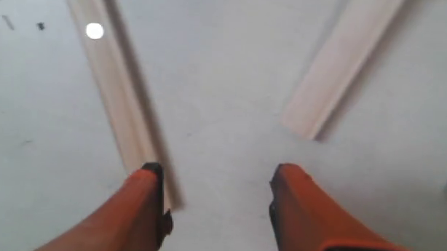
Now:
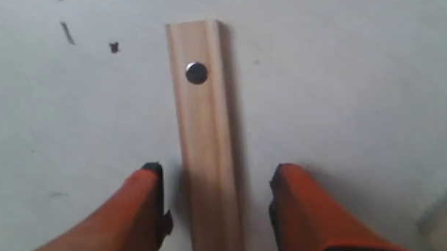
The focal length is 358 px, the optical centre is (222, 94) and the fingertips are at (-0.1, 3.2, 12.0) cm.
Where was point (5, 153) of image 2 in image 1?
out of view
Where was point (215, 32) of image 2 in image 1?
[100, 0]
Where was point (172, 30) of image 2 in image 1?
[72, 4]
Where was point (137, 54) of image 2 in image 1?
[57, 28]
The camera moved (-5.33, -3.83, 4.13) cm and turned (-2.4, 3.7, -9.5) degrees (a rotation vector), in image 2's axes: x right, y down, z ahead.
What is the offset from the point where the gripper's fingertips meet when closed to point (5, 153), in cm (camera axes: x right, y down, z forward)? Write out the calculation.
Same point in image 1: out of view, so can't triangulate
Depth ≈ 13.4 cm
Right of the camera = (x − centre x) × depth ÷ focal length = (5 − 222) × 13.4 ÷ 358 = -8.1 cm
Down from the camera = (y − centre y) × depth ÷ focal length = (153 − 94) × 13.4 ÷ 358 = 2.2 cm
From the fingertips = (right, down, depth) − fingertips = (-8.1, 2.2, 13.4) − (-0.1, 3.2, 12.0) = (-8.0, -1.0, 1.4) cm
Between the fingers? no
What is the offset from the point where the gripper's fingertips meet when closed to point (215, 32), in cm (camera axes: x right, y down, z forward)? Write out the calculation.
Same point in image 1: (100, 0)
Lens distortion: small
Without the rotation = (100, 0) rotated by (2.4, -3.7, 9.5) degrees = (91, -40)
Parallax in x = 91 − 215 = -124 px
Pixels from centre = 91 − 222 = -131 px
Depth = (focal length × move right − pixels from centre × move ahead) ÷ parallax = (358 × (-5.33) − (-131) × 4.13) ÷ (-124) = (-1908.14 − (-541.03)) ÷ (-124) = -1367.11 ÷ (-124) = 11.0 cm
Right of the camera = (x − centre x) × depth ÷ focal length = (215 − 222) × 11.0 ÷ 358 = -0.2 cm
Down from the camera = (y − centre y) × depth ÷ focal length = (32 − 94) × 11.0 ÷ 358 = -1.9 cm
From the fingertips = (right, down, depth) − fingertips = (-0.2, -1.9, 11.0) − (-0.1, 3.2, 12.0) = (-0.1, -5.1, -1.0) cm
Between the fingers? no
